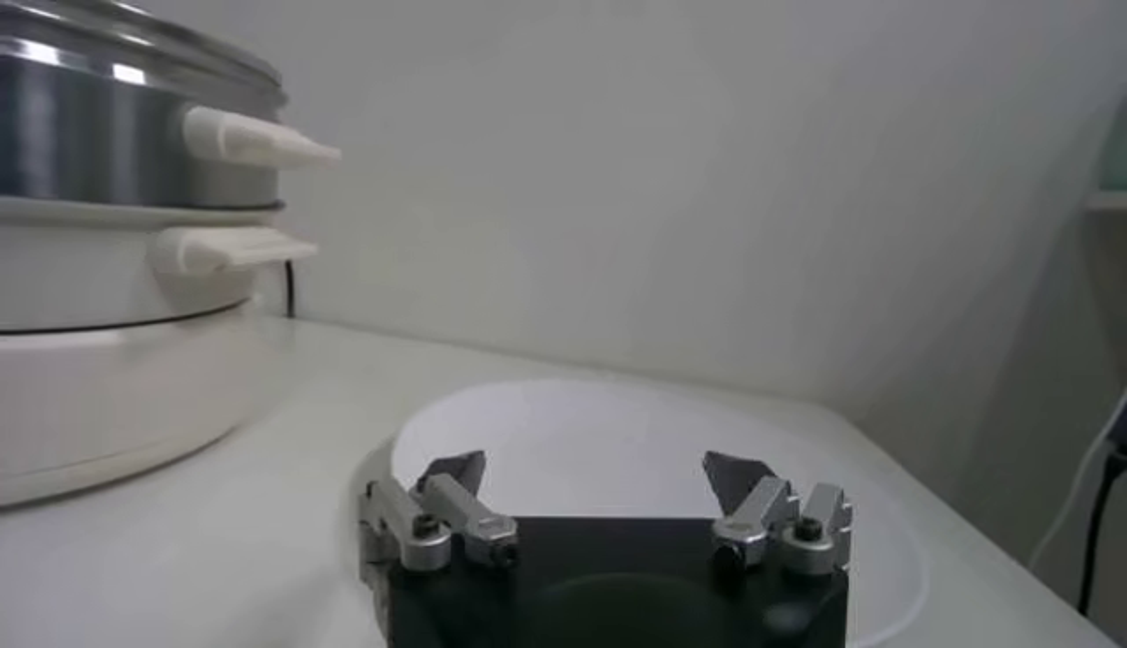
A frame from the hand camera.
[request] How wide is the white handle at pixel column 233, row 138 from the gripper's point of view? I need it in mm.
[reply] 22 millimeters.
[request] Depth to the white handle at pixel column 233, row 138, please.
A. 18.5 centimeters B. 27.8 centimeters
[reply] B
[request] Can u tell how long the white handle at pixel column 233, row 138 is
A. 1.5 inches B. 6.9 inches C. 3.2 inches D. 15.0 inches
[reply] C
